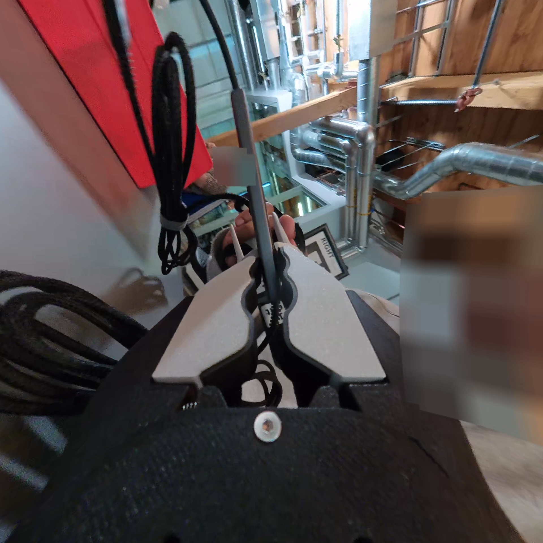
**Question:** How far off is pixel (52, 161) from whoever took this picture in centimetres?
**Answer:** 14.9

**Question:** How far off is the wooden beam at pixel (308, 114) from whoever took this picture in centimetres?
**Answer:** 267.6

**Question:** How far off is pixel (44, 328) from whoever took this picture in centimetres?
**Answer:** 8.7

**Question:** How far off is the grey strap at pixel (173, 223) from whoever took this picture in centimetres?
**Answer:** 15.9

